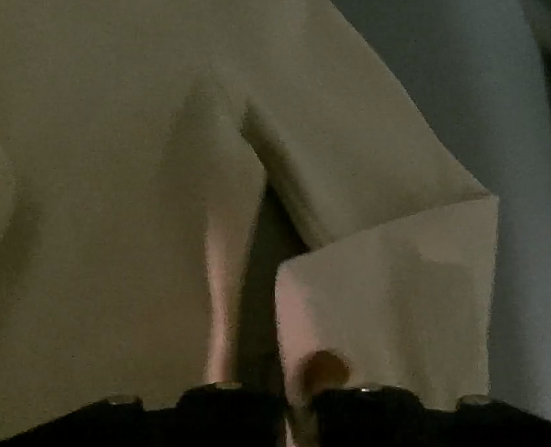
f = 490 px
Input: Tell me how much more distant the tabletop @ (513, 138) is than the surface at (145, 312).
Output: 6.8 inches
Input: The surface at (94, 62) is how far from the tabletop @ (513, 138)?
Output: 12.2 inches
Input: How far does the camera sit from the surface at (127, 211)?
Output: 7.1 inches
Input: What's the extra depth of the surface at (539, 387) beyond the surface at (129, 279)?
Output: 5.2 inches
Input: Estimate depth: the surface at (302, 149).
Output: 8.8 inches
